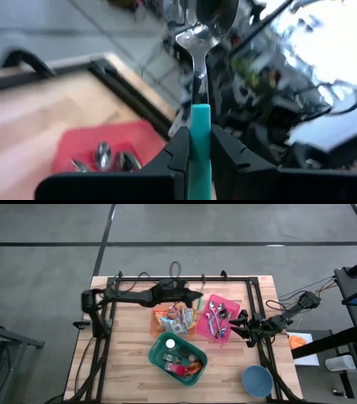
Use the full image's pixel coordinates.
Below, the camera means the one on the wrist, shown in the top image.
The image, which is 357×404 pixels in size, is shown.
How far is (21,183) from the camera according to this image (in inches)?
9.30

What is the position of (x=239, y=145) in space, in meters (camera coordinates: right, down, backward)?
(0.026, 0.019, -0.077)

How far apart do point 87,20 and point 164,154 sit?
2954 mm

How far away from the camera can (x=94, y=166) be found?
29.6cm

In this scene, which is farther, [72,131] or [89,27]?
[89,27]

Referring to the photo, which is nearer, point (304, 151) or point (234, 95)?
point (304, 151)

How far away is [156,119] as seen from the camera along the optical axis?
0.52 m

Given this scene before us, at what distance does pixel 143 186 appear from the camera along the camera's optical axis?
0.04m

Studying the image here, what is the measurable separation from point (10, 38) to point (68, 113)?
1.61 m

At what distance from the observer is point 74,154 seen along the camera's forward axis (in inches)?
10.81

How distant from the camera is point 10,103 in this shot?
0.973 feet

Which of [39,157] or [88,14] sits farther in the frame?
[88,14]

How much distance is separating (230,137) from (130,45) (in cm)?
301.9

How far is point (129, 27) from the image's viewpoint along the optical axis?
3.41 m

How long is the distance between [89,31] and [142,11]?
2255 mm

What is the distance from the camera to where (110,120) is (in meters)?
0.42

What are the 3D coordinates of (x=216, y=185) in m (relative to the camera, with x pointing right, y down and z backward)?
(0.016, 0.036, -0.077)
